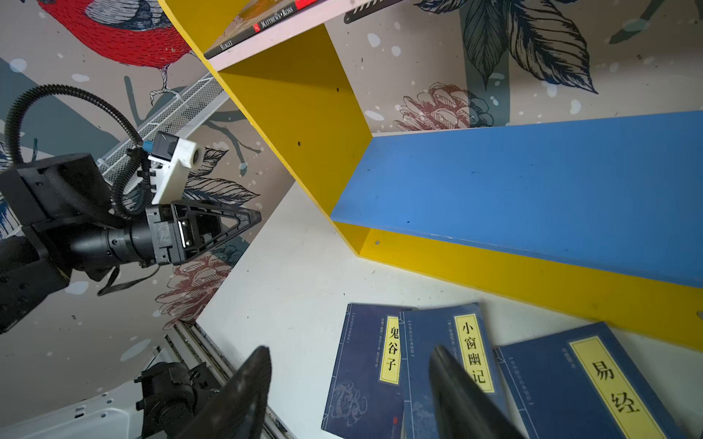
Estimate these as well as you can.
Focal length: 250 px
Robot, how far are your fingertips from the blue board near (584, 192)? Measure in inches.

12.9 in from the fingertips.

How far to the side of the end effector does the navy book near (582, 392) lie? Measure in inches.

10.5 in right to line up with the navy book near (582, 392).

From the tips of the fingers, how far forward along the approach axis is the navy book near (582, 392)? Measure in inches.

About 4.0 in.

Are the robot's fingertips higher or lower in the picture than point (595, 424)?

The robot's fingertips are higher in the picture.

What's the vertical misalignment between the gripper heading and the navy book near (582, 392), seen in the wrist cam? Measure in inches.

You need 8.2 in down.

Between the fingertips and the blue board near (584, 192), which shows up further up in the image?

In the image, the blue board near (584, 192) appears further up.

